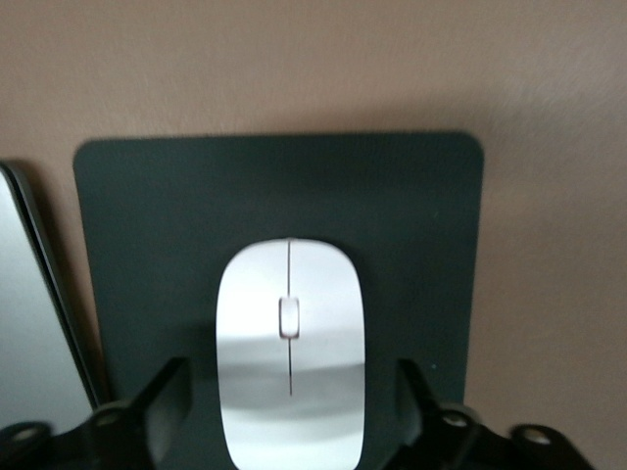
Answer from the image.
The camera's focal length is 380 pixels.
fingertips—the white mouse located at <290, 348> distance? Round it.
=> approx 2 centimetres
